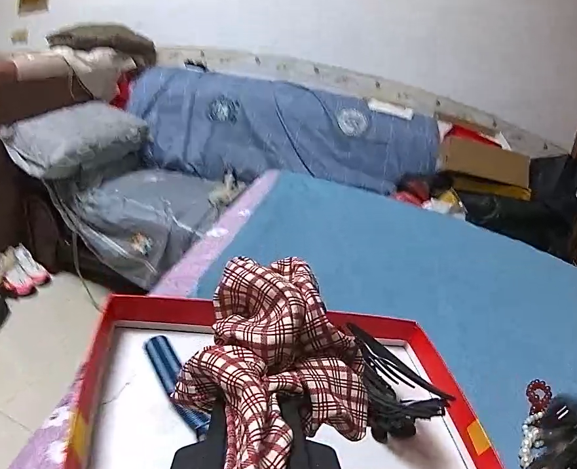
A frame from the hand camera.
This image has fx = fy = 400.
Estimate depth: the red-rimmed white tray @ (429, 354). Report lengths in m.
0.33
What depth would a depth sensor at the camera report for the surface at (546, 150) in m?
1.79
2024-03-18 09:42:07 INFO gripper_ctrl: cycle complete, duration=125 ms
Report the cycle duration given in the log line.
125 ms
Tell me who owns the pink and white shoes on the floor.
The photo can't show who owns the shoes.
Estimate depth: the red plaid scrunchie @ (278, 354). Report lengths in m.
0.12
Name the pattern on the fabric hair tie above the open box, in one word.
Plaid
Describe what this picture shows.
A plaid scrunchie is held above a shallow red-rimmed white box on a blue-covered table, with a covered sofa and cushions in the background.
